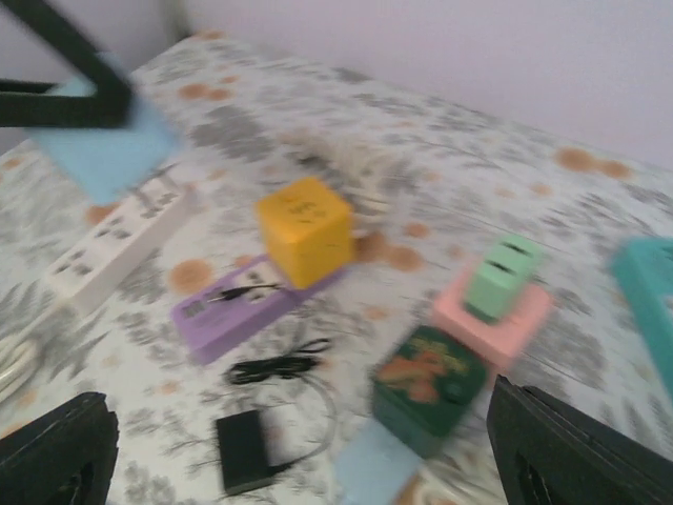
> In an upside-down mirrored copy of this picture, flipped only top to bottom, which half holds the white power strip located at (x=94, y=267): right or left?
left
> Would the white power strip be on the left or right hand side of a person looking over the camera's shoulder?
left
